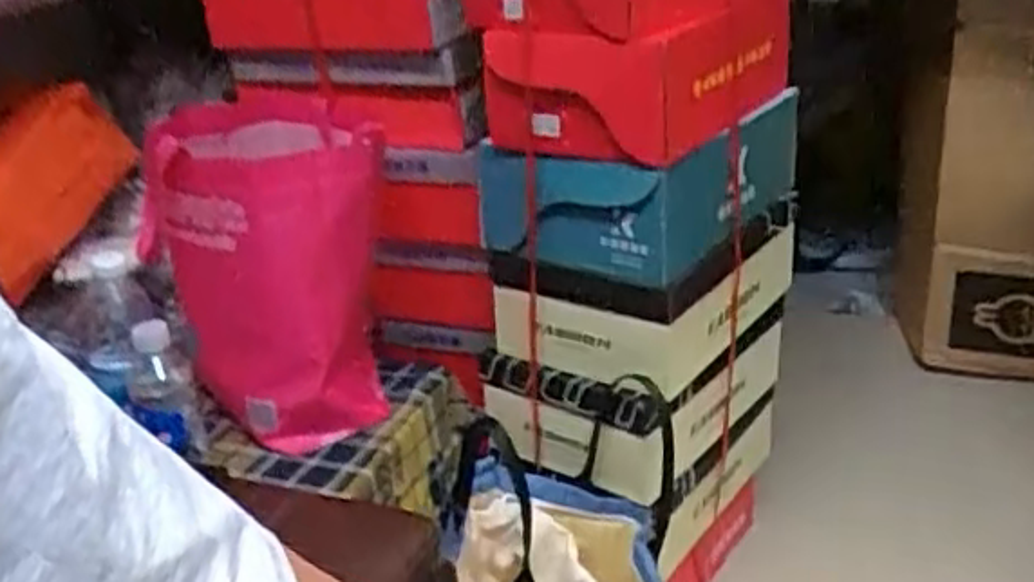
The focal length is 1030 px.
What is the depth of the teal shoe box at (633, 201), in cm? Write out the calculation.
Endpoints: (482, 229), (794, 170)
True size ≈ 33.6 cm
Size in pixels = sqrt((794 - 482)^2 + (229 - 170)^2) = 318 px
Depth = focal length * true size / size in pixels = 1030 * 33.6 / 318 = 108.8 cm
